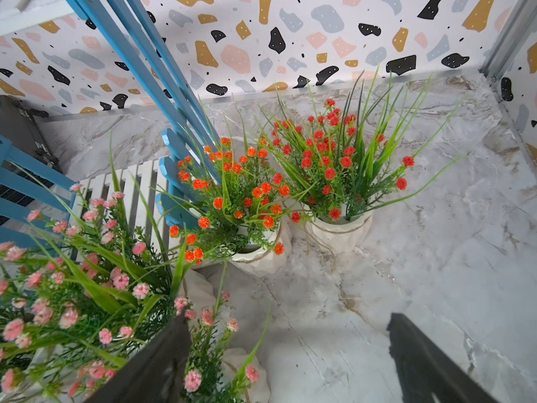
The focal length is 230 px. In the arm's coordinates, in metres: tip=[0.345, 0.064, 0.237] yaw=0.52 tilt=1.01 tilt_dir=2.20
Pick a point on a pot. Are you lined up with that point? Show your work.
Pot: pixel (264, 258)
Going straight down, the gripper lands at: (323, 338)
Error right in the picture ~ -0.058 m
Error up in the picture ~ 0.072 m
Picture right, in the arm's axes = (cos(yaw), sin(yaw)) = (cos(0.52), sin(0.52)) = (0.868, 0.497)
Picture up, in the arm's axes = (-sin(yaw), cos(yaw)) = (-0.497, 0.868)
Move = error right * picture right + error up * picture up = -0.058 * (0.868, 0.497) + 0.072 * (-0.497, 0.868) = (-0.086, 0.034) m
Goal = tip + move = (0.345, 0.064) + (-0.086, 0.034) = (0.259, 0.098) m
Length of the move = sqrt((-0.086)**2 + 0.034**2) = 0.092 m
Lined up (within 0.02 m)? 0.092 >= 0.02, so no
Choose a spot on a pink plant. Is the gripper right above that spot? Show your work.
Pink plant: pixel (192, 379)
Going straight down, the gripper lands at: (323, 338)
Error right in the picture ~ -0.082 m
Error up in the picture ~ -0.026 m
Picture right, in the arm's axes = (cos(yaw), sin(yaw)) = (cos(0.52), sin(0.52)) = (0.868, 0.497)
Picture up, in the arm's axes = (-sin(yaw), cos(yaw)) = (-0.497, 0.868)
Move = error right * picture right + error up * picture up = -0.082 * (0.868, 0.497) + (-0.026) * (-0.497, 0.868) = (-0.058, -0.063) m
Goal = tip + move = (0.345, 0.064) + (-0.058, -0.063) = (0.287, 0.001) m
Length of the move = sqrt((-0.058)**2 + (-0.063)**2) = 0.086 m
Lined up (within 0.02 m)? 0.086 >= 0.02, so no
